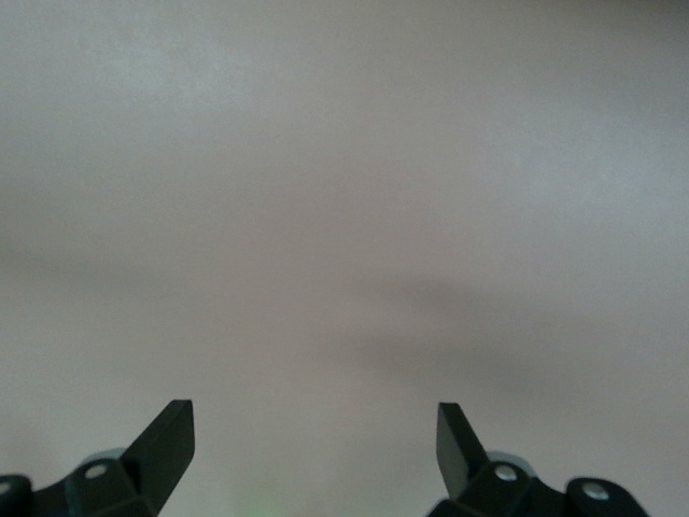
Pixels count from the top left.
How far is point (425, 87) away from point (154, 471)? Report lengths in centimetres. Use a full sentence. Measured in 3D, the distance from point (425, 87) to point (154, 471) is 47.4 cm.
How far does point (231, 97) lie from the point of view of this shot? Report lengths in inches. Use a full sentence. From the lens, point (231, 97) is about 18.9 in away.
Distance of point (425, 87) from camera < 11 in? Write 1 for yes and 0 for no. 0
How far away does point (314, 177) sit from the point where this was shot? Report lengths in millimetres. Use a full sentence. Seen from the camera, point (314, 177) lies at a depth of 504 mm.
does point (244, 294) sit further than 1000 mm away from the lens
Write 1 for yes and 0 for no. 0
